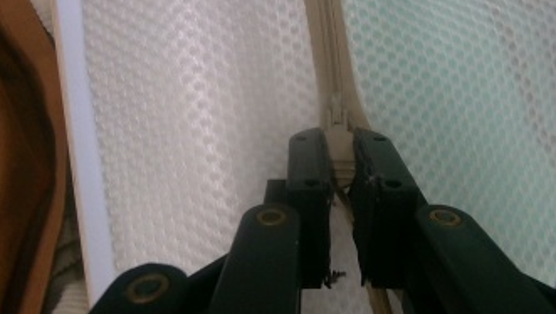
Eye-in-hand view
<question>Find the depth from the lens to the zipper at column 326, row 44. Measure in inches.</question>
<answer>Estimated at 4 inches.</answer>
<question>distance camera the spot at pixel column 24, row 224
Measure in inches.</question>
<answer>Depth: 7 inches.</answer>
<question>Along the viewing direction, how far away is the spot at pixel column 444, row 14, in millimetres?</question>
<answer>I'd say 136 millimetres.</answer>
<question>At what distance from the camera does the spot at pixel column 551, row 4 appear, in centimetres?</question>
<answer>It's 14 centimetres away.</answer>
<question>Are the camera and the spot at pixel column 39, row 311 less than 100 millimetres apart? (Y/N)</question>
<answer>N</answer>
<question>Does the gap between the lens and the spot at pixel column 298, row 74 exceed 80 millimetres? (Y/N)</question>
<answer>Y</answer>
